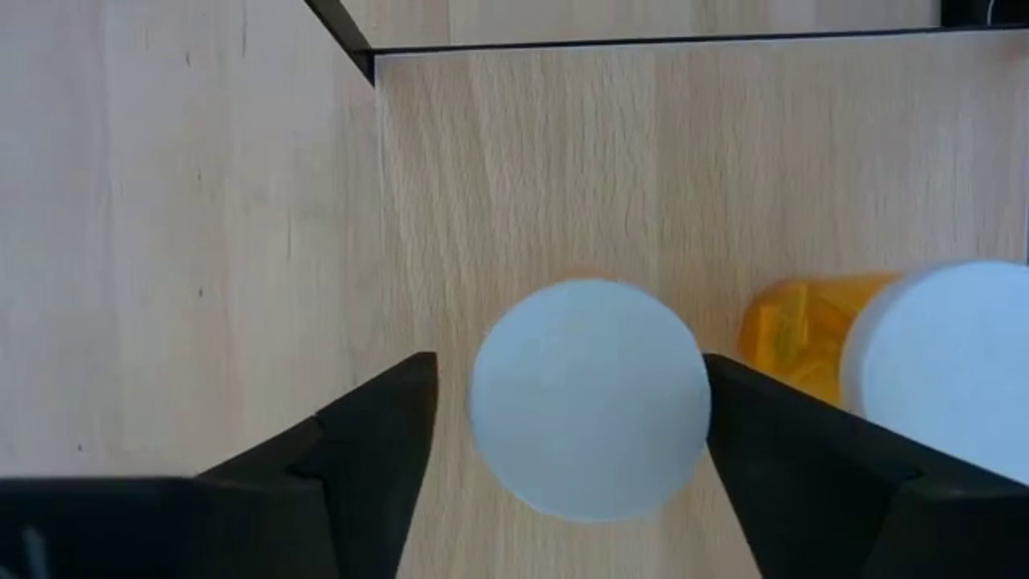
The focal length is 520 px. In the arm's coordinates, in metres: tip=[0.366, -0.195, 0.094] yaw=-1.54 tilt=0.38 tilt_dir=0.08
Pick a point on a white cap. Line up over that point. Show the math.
White cap: at (590, 399)
Spot straight below the gripper: (567, 385)
Error right in the image: about 0.003 m
Error up in the image: about 0.001 m
Image right, in the arm's axes = (cos(yaw), sin(yaw)) = (cos(-1.54), sin(-1.54)) = (0.031, -1.000)
Image up, in the arm's axes = (-sin(yaw), cos(yaw)) = (1.000, 0.031)
Move = error right * image right + error up * image up = 0.003 * (0.031, -1.000) + 0.001 * (1.000, 0.031) = (0.001, -0.003) m
New position = tip + move = (0.366, -0.195) + (0.001, -0.003) = (0.367, -0.198) m
Length of the move = sqrt(0.001^2 + (-0.003)^2) = 0.003 m
Lined up already (within 0.02 m)? 0.003 < 0.02, so yes
